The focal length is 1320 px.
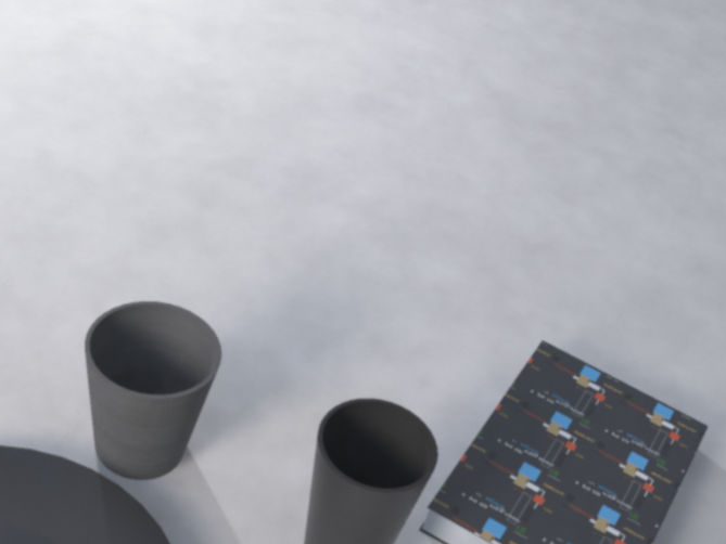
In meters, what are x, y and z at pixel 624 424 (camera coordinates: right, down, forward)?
(0.194, 0.113, 0.982)

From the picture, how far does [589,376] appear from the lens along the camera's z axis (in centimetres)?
101.3

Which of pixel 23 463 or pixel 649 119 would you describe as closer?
pixel 23 463

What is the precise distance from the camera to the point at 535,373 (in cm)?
100.3

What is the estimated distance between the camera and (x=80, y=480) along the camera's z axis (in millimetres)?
855

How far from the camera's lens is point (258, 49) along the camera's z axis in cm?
130.9

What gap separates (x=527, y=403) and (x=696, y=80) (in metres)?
0.61

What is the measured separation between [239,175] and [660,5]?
65.5 centimetres

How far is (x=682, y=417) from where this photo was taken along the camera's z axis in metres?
1.00

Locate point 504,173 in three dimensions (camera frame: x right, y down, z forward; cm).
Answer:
(13.2, -9.2, 123.6)

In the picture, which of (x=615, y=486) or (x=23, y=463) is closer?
(x=23, y=463)

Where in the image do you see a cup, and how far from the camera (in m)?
(148,365), 0.902 m

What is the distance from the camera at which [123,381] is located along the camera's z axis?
0.90m

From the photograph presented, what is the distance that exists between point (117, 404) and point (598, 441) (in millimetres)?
355

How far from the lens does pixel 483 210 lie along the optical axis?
3.892 ft

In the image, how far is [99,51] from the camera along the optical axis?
1249 mm

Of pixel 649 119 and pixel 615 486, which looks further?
pixel 649 119

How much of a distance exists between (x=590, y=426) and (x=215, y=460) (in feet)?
0.91
